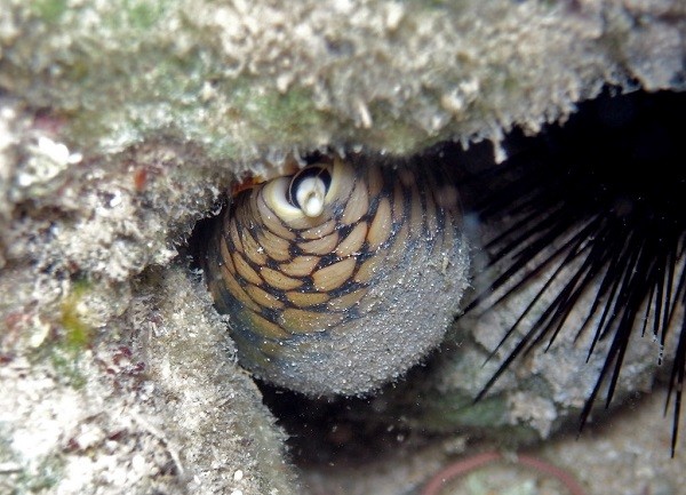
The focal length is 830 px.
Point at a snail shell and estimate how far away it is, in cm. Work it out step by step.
Location: (337, 273)
Edges: (221, 312), (461, 232)
Span in the image = sqrt((461 - 221)**2 + (312 - 232)**2) = 253 px
Physical span ~ 4.8 cm
Distance = focal length * physical span / span in the image = 830 * 4.8 / 253 = 15.7 cm
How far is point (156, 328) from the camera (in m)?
0.136
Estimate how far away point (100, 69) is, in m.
0.110
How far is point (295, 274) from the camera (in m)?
0.152
